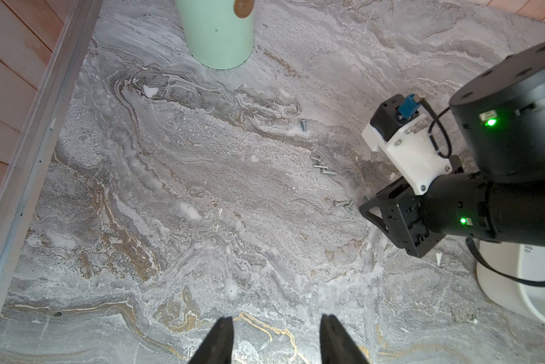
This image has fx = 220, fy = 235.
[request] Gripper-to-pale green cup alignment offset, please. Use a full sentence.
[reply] The move is 7.2 centimeters to the left and 15.0 centimeters up.
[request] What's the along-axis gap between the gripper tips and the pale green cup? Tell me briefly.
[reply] Roughly 27.4 centimeters.
